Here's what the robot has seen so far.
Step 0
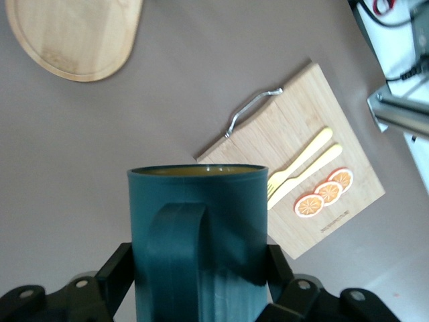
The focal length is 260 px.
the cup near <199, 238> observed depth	0.095 m.
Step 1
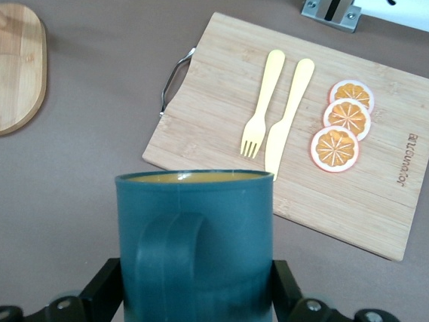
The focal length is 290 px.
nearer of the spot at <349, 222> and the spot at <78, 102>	The spot at <349, 222>.
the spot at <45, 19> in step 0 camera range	0.302 m.
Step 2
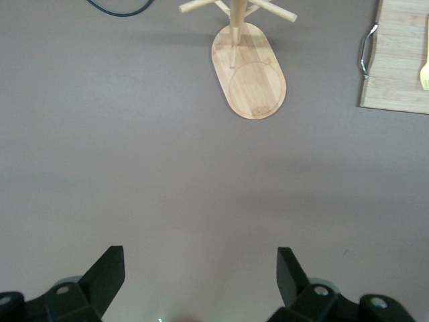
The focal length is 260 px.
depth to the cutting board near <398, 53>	0.562 m.
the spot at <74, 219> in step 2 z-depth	0.657 m.
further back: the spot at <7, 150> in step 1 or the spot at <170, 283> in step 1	The spot at <7, 150> in step 1.
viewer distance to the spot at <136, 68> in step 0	0.354 m.
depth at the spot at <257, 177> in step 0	0.119 m.
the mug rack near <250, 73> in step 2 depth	0.583 m.
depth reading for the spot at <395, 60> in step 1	0.407 m.
